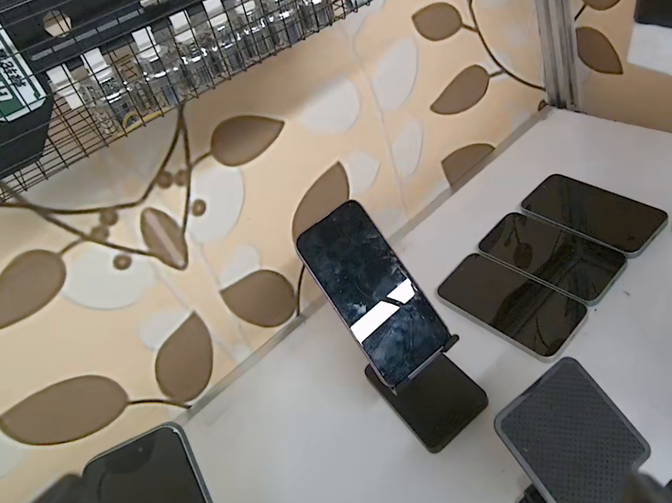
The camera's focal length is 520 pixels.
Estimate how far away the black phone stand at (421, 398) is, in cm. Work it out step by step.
Actual size ≈ 7.5 cm
Edge pixels: (395, 412), (468, 375)
Apparent size = √((468 - 395)² + (412 - 375)²) = 82 px
Depth = focal length × actual size / apparent size = 520 × 7.5 / 82 = 47.6 cm
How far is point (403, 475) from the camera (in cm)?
44.7
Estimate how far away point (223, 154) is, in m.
0.552
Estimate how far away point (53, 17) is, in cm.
30.4
